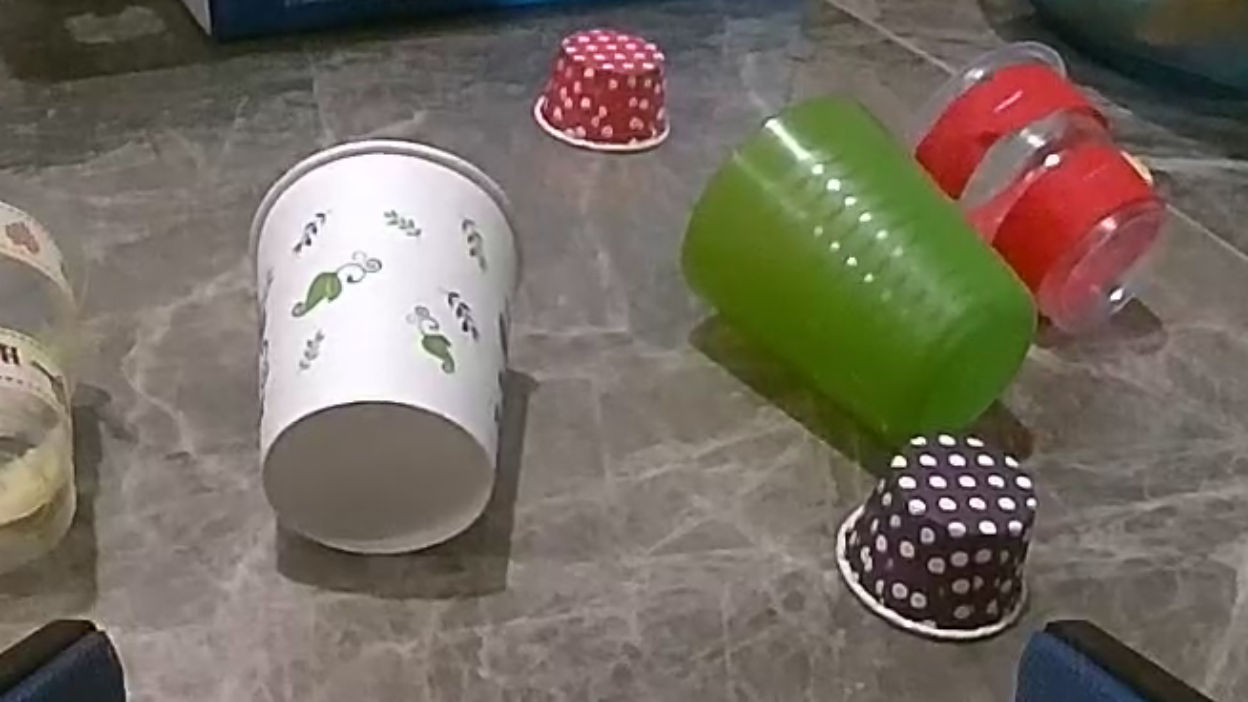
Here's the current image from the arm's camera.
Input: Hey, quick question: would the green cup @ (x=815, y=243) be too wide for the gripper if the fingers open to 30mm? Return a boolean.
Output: True
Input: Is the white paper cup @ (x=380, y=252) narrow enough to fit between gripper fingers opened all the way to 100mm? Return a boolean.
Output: True
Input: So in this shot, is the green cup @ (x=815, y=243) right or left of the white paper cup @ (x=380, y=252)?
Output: Right
